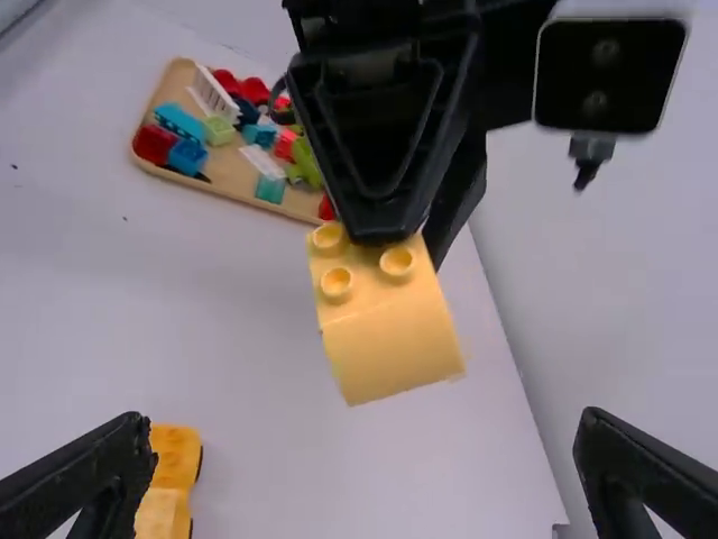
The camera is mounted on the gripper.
Input: width of the block at (389,339) in cm?
Output: Approx. 3.0 cm.
